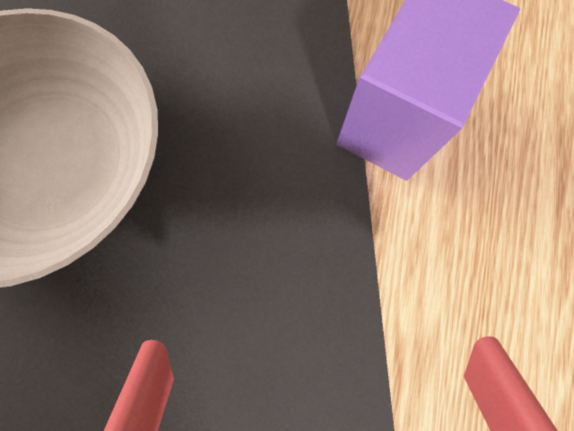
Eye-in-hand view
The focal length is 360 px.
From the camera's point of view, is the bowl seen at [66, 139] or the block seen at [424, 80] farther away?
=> the bowl
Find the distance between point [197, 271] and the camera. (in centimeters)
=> 19.7 cm
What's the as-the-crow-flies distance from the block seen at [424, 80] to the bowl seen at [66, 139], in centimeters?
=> 19.6 cm
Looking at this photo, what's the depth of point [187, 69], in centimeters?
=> 22.6 cm
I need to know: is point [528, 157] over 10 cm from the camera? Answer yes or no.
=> yes
